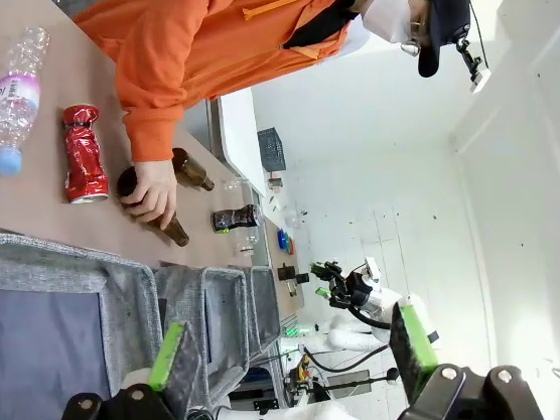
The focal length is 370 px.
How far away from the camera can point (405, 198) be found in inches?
145.00

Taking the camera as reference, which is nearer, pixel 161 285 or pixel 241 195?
pixel 161 285

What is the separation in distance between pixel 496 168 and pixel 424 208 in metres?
1.030

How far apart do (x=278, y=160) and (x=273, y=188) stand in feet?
0.792

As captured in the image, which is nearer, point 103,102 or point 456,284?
point 103,102

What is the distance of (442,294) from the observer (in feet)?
11.379

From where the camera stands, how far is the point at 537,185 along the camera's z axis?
6.914 ft

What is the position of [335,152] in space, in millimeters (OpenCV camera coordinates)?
(582, -601, 3758)

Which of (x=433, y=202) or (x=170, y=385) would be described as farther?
(x=433, y=202)

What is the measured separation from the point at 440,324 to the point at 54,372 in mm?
3794

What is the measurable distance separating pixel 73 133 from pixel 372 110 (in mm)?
2908

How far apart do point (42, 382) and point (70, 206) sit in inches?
8.63

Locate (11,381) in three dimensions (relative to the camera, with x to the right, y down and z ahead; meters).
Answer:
(-0.255, 0.159, 0.251)

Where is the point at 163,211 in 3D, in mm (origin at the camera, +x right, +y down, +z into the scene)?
(-188, 1, 572)

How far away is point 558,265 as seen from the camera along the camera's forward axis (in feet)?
6.421

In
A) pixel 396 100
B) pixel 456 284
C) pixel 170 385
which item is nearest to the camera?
pixel 170 385

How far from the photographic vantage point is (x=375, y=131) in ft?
11.083

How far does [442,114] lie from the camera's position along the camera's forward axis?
306.2 centimetres

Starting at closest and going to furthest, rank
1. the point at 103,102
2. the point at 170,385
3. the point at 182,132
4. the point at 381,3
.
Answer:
the point at 170,385 < the point at 103,102 < the point at 381,3 < the point at 182,132

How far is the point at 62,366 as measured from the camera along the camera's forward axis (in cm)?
33.0

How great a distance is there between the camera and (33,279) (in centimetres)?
31.6

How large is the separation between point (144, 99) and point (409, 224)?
11.559 feet

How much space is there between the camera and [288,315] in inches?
94.94
